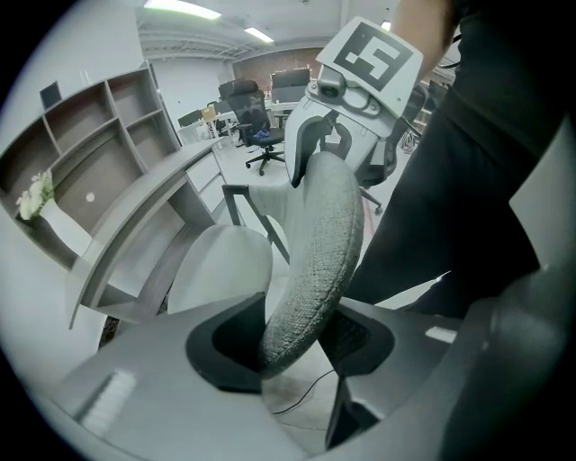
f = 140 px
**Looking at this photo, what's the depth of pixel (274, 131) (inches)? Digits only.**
60.5

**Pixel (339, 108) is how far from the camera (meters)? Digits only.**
0.117

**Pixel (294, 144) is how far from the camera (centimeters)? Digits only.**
15.5

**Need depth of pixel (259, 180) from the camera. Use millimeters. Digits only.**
1617

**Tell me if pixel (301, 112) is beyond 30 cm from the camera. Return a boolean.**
false

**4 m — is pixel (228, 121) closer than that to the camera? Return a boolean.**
true

